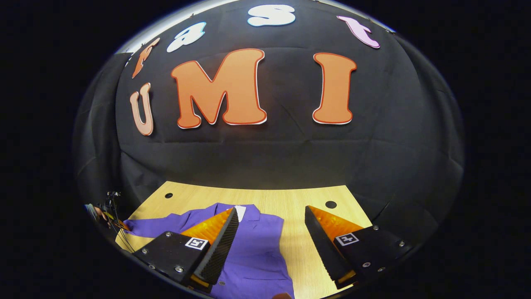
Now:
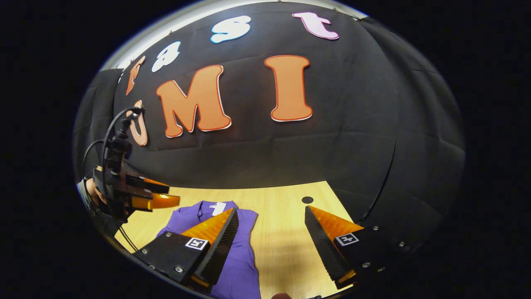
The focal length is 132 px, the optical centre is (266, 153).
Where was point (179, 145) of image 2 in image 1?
[193, 138]
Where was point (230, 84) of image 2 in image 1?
[270, 74]
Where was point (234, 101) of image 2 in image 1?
[272, 94]
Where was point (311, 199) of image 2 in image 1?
[334, 204]
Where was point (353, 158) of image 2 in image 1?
[375, 166]
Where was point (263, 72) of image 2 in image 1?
[310, 67]
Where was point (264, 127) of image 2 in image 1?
[300, 127]
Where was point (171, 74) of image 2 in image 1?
[194, 54]
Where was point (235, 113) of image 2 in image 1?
[271, 108]
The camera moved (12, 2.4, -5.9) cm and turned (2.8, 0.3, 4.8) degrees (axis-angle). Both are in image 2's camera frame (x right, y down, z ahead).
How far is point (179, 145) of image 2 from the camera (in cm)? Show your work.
In image 1: (193, 138)
Lens distortion: too large to triangulate
Depth: about 53.8 cm
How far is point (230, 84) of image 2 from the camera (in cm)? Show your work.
In image 1: (270, 74)
Lens distortion: too large to triangulate
Depth: about 40.4 cm
